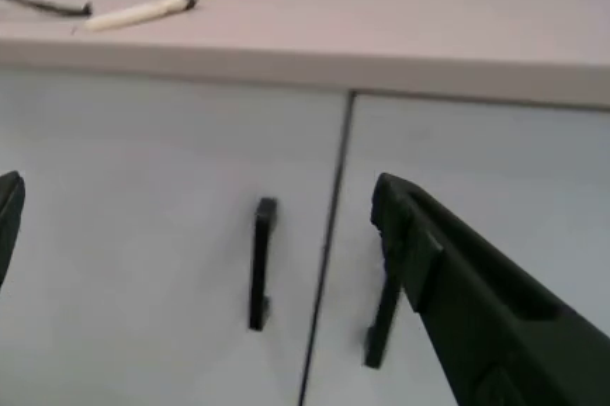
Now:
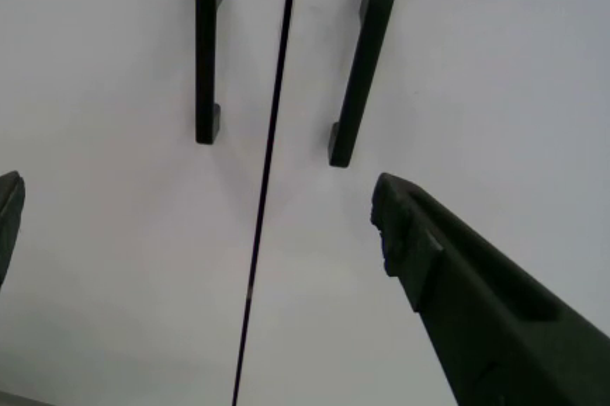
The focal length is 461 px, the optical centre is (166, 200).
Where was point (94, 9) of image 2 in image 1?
[172, 217]
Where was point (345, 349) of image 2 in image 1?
out of view
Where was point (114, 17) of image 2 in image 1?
[187, 225]
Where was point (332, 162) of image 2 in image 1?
[367, 362]
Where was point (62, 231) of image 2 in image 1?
[121, 378]
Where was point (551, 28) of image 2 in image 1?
[555, 284]
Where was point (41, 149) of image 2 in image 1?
[113, 310]
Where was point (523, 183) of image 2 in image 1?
out of view
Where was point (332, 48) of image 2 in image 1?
[365, 271]
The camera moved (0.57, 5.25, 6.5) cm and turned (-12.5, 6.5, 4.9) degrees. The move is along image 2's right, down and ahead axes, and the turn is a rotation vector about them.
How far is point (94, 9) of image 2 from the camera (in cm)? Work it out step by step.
Match in image 1: (172, 217)
Lens distortion: small
With the camera's turn undone = (172, 217) rotated by (12.5, -6.5, -4.9) degrees = (116, 117)
Parallax in y = 117 - 9 = 108 px
Pixels from centre = 117 - 200 = -83 px
Depth = (focal length × move down - pixels from centre × move ahead) / parallax = (461 × 5.25 - (-83) × 6.5) / 108 = (2420.25 - (-539.5)) / 108 = 2959.75 / 108 = 27.4 cm
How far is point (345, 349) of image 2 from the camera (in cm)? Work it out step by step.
Match in image 1: out of view, so can't triangulate
Depth ≈ 40.3 cm
